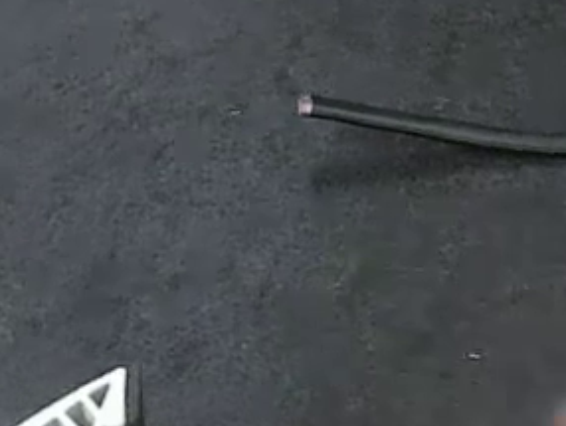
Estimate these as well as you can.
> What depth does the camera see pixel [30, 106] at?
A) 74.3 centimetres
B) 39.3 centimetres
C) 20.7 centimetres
C
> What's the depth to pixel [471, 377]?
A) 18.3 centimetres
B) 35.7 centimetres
A
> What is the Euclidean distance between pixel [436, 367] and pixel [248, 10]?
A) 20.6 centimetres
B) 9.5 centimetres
B
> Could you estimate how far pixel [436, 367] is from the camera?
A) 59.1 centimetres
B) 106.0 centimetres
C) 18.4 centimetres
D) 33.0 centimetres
C
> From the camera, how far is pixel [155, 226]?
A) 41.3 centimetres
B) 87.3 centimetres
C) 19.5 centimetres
C
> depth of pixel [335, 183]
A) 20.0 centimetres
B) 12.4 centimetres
A
